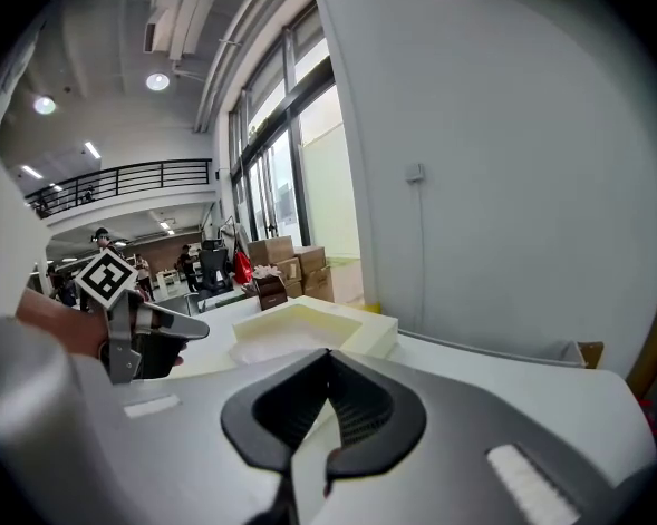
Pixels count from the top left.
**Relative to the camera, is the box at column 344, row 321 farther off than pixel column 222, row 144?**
No.

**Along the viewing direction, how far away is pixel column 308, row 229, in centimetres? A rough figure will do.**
Around 182 cm.

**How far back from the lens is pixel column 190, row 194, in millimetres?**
Around 3383 mm.

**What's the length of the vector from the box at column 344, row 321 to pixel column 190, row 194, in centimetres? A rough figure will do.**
Around 498 cm.

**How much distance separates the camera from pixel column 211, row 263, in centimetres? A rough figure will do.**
Around 223 cm.

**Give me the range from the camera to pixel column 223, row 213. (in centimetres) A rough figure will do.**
Around 328 cm.

